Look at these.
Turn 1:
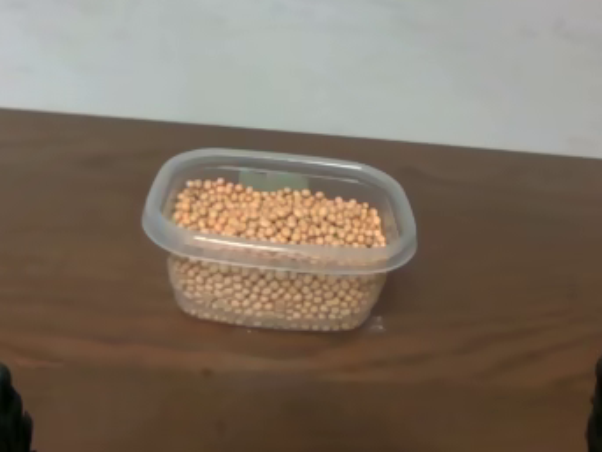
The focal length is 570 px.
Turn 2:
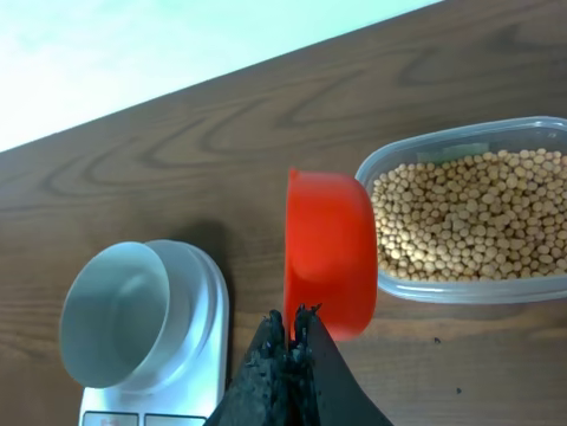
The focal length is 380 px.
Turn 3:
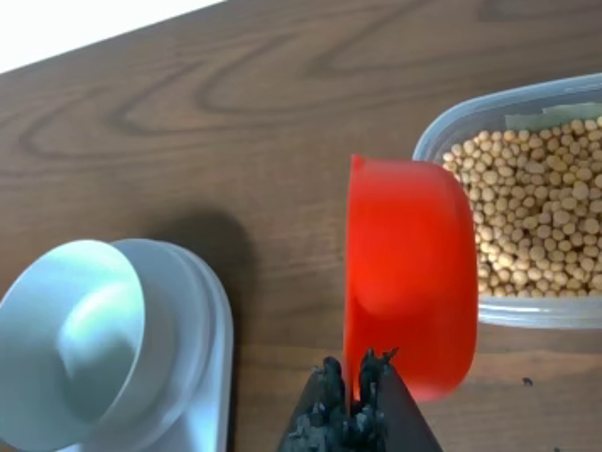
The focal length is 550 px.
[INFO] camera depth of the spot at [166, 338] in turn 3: 32.2 cm
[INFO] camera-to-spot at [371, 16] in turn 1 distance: 56.4 cm
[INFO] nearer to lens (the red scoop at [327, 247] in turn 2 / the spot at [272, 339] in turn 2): The spot at [272, 339] in turn 2
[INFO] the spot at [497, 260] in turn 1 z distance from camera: 44.8 cm
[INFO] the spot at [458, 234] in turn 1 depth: 47.6 cm
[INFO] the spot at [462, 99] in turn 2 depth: 36.1 cm
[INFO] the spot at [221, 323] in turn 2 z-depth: 34.3 cm
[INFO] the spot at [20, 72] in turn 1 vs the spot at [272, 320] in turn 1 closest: The spot at [272, 320] in turn 1
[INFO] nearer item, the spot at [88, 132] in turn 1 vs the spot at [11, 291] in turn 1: The spot at [11, 291] in turn 1
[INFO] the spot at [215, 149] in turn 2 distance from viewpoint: 46.2 cm
